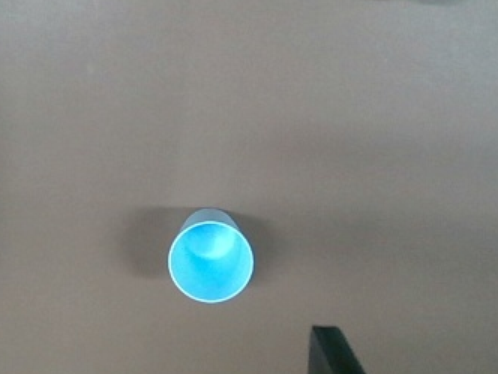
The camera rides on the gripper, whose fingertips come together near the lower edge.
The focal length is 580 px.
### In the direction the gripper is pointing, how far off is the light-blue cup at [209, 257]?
43 cm

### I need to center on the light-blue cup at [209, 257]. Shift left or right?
Right

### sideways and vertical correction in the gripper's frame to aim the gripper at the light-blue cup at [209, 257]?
Right 4 cm, then down 10 cm

